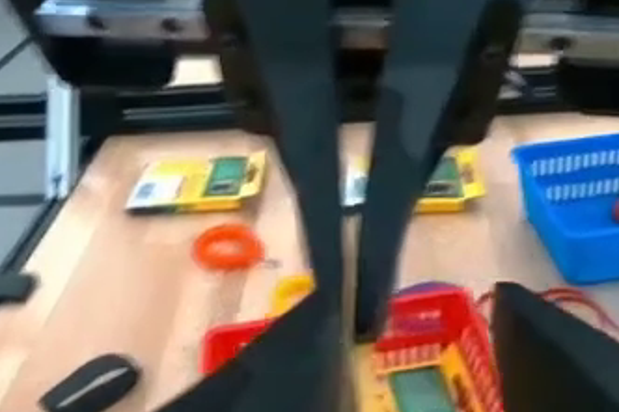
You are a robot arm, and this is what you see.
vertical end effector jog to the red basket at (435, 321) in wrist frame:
13.5 cm down.
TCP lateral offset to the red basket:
3.5 cm right.
